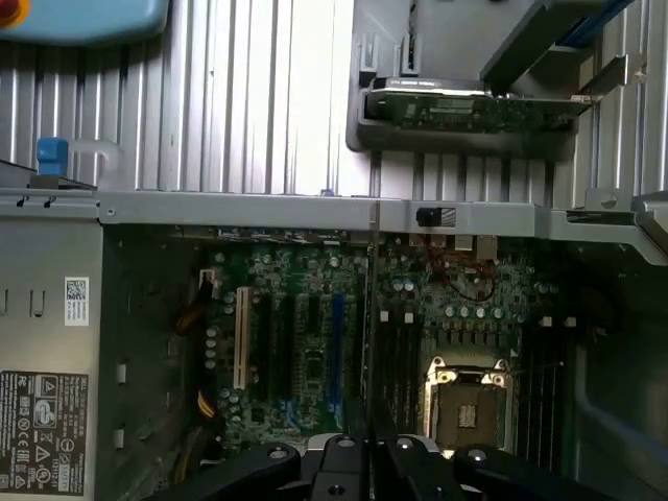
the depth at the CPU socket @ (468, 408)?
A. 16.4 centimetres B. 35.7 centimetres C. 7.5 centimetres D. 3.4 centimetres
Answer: B. 35.7 centimetres
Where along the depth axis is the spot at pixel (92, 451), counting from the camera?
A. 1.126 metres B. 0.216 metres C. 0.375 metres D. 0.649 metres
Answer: B. 0.216 metres
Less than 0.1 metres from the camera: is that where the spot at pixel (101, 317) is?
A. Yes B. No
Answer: B. No
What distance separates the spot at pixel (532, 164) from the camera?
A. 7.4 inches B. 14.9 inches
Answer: B. 14.9 inches
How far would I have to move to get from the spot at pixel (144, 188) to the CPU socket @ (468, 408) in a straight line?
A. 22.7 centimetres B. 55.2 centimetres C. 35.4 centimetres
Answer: C. 35.4 centimetres
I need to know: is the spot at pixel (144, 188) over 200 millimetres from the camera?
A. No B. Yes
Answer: B. Yes
